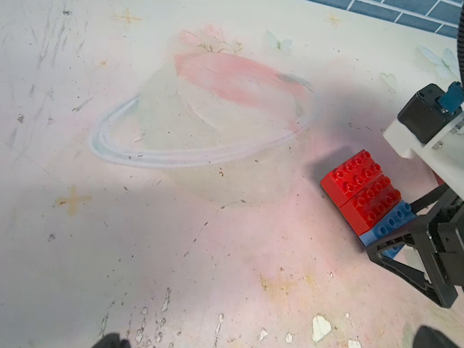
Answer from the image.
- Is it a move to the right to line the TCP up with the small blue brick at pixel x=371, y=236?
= Yes.
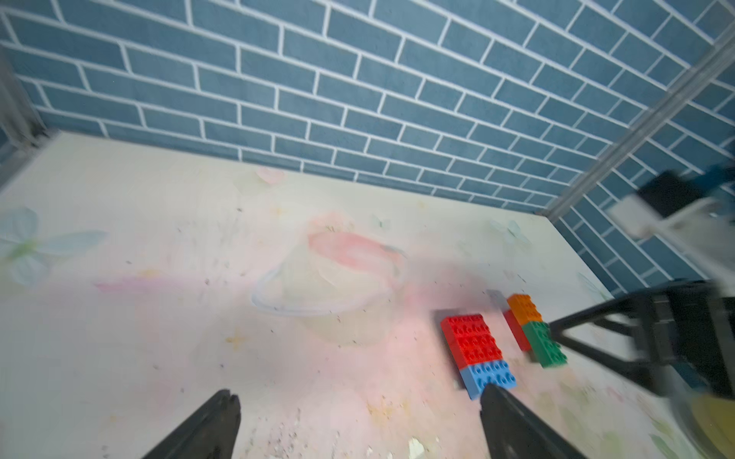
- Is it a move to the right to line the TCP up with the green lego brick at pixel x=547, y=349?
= Yes.
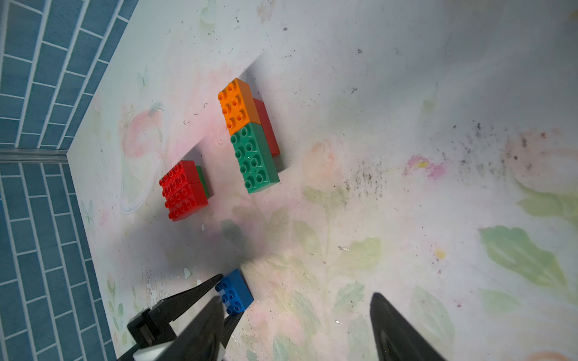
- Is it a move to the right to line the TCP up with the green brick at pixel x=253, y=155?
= No.
